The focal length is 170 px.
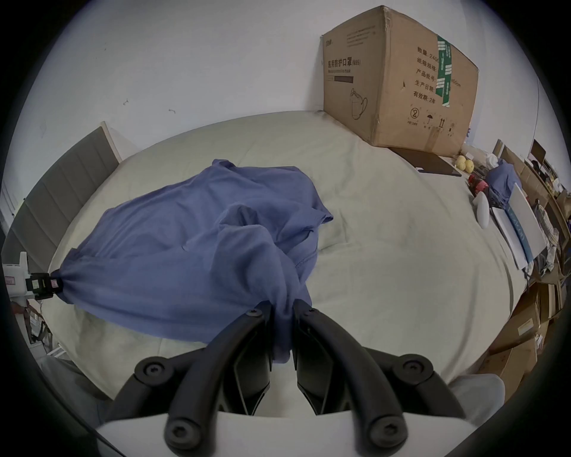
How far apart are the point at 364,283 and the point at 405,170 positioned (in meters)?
0.433

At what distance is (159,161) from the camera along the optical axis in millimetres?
567

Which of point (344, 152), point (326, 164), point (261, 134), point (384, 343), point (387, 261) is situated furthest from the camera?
point (261, 134)

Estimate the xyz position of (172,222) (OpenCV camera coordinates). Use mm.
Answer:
(-214, -12, 276)

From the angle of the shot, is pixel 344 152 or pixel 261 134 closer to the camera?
pixel 344 152

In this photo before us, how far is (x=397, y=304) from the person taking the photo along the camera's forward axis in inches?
7.14

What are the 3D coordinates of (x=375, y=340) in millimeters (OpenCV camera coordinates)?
(107, 133, 155)

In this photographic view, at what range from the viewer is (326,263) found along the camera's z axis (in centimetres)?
23.3

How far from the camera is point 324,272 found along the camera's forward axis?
22.3 cm

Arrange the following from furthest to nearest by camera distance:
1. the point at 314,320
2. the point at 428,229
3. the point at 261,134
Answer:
1. the point at 261,134
2. the point at 428,229
3. the point at 314,320

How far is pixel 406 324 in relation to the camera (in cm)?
16.0

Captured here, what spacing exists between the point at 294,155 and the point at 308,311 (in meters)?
0.469

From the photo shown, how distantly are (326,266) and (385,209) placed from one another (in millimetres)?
191

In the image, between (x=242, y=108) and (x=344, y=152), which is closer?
(x=344, y=152)

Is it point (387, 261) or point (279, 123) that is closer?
point (387, 261)

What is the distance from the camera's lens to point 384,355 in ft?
0.170

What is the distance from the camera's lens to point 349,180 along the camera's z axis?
0.378 metres

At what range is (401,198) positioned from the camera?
0.333 metres

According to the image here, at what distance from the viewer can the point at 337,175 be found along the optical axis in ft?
1.292

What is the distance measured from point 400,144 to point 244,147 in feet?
1.809

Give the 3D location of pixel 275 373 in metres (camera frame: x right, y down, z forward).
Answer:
(-0.011, 0.157, 0.140)

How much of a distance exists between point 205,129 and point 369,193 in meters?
0.958

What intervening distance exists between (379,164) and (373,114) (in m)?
0.171
